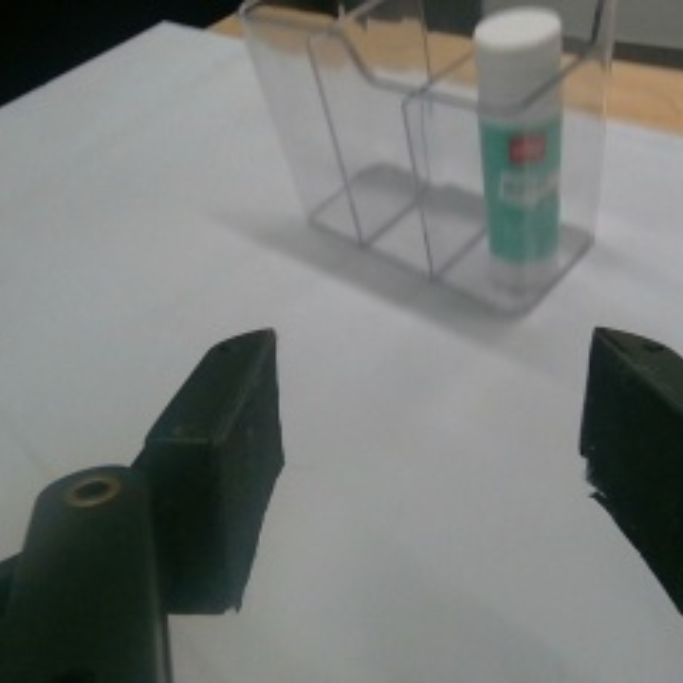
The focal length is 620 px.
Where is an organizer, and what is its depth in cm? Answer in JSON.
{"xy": [379, 112], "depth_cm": 21.4}
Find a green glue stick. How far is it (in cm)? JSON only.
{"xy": [519, 35], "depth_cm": 18.6}
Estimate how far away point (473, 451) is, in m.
0.20
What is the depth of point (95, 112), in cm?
45.0
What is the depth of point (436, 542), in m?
0.18
